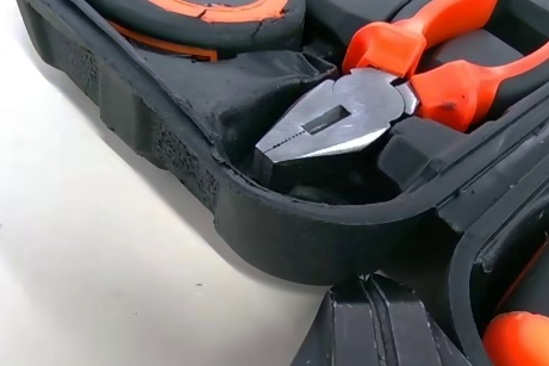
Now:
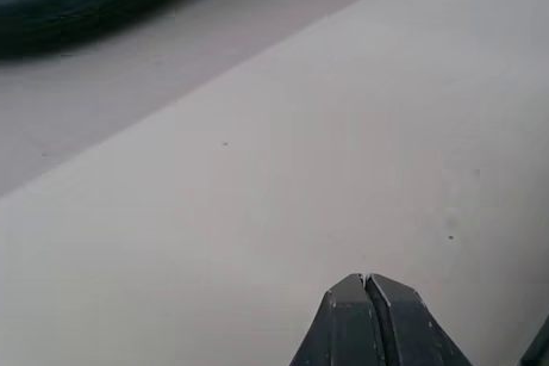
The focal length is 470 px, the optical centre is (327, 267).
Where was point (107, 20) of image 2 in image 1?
out of view
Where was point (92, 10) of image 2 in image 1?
out of view
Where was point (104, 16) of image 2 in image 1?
out of view
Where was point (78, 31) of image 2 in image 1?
out of view
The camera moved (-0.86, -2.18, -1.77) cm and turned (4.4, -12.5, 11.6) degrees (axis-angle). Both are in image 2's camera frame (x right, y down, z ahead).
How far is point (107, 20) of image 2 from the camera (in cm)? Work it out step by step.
Same point in image 1: out of view, so can't triangulate
Depth ≈ 29.4 cm
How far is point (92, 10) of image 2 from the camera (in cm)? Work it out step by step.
Same point in image 1: out of view, so can't triangulate
Depth ≈ 28.7 cm
